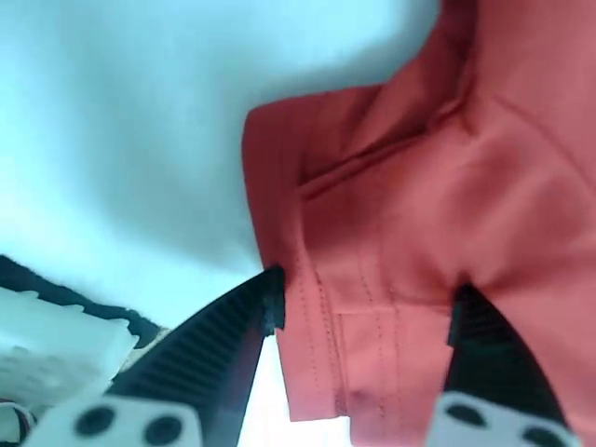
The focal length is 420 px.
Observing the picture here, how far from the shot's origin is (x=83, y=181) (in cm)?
11.2

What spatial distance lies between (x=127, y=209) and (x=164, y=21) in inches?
1.98

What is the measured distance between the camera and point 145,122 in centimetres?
9.9

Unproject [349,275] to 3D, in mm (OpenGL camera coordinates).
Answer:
(17, -17, -123)

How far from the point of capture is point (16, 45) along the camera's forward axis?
9.4 centimetres

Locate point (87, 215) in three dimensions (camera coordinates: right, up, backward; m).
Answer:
(-0.057, 0.000, -0.119)

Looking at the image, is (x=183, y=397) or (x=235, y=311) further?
(x=235, y=311)

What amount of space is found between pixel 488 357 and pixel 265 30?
86mm

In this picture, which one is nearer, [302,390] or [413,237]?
[413,237]

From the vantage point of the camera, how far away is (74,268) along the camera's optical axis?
13.2cm

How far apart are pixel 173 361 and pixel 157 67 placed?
0.064 meters

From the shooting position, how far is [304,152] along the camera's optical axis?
108mm

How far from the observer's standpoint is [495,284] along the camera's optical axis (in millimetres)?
124

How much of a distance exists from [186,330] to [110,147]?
0.159ft

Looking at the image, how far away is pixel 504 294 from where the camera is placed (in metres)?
0.125

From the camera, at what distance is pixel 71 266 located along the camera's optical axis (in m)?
0.132

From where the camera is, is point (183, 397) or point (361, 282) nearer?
point (183, 397)
